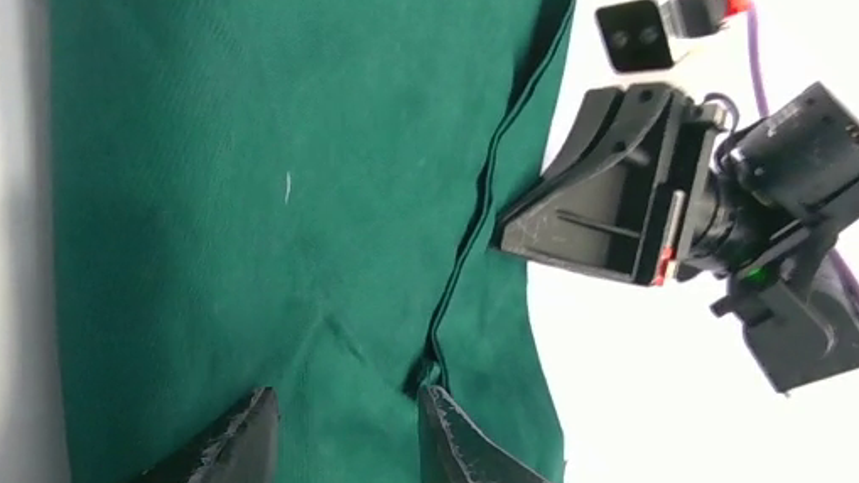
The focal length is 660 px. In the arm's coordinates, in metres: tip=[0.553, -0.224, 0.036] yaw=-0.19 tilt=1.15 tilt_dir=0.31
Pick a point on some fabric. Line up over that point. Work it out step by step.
Fabric: at (311, 63)
Where the gripper would land: (287, 375)
Offset right in the image ≈ 0.015 m
Offset up in the image ≈ 0.069 m
Image right, in the arm's axes = (cos(yaw), sin(yaw)) = (cos(-0.19), sin(-0.19)) = (0.982, -0.189)
Image up, in the arm's axes = (-sin(yaw), cos(yaw)) = (0.189, 0.982)
Move = offset right × image right + offset up × image up = 0.015 × (0.982, -0.189) + 0.069 × (0.189, 0.982) = (0.028, 0.065) m
Goal = tip + move = (0.553, -0.224) + (0.028, 0.065) = (0.581, -0.159) m
Length of the move = √(0.028² + 0.065²) = 0.071 m
Already lined up (within 0.02 m)? 0.071 ≥ 0.02, so no
